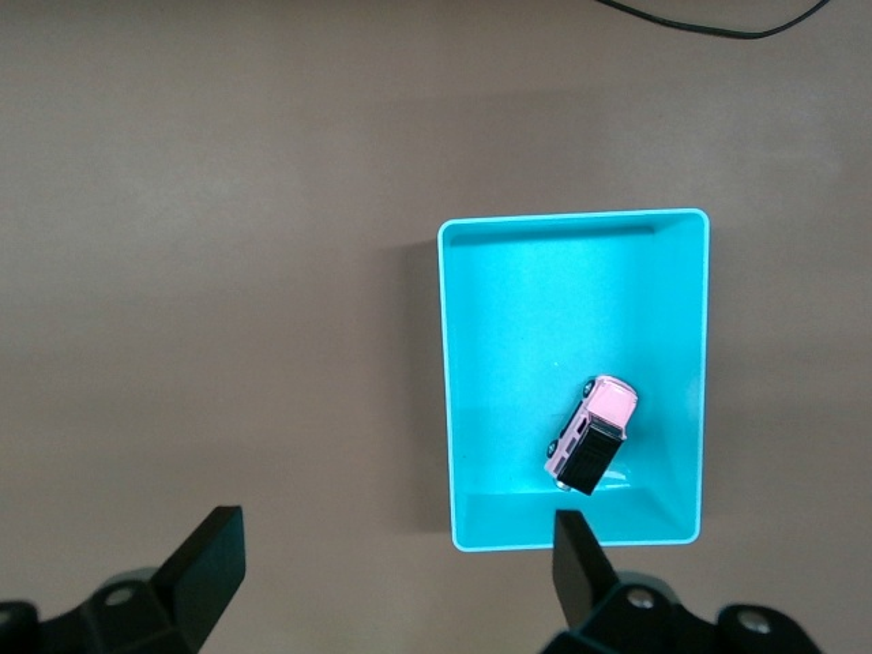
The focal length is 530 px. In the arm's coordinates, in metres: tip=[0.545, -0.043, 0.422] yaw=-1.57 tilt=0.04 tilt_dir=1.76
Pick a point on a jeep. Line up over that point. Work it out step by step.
Jeep: at (590, 433)
Spot straight below the gripper: (439, 336)
Error right in the image ≈ 0.152 m
Error up in the image ≈ -0.093 m
Image right, in the arm's axes = (cos(yaw), sin(yaw)) = (cos(-1.57), sin(-1.57)) = (0.001, -1.000)
Image up, in the arm's axes = (-sin(yaw), cos(yaw)) = (1.000, 0.001)
Move = error right · image right + error up · image up = 0.152 · (0.001, -1.000) + (-0.093) · (1.000, 0.001) = (-0.093, -0.152) m
Target = tip + move = (0.545, -0.043) + (-0.093, -0.152) = (0.452, -0.195) m
Distance to move = √((-0.093)² + (-0.152)²) = 0.178 m
Lined up to begin with (within 0.02 m)? 0.178 ≥ 0.02, so no
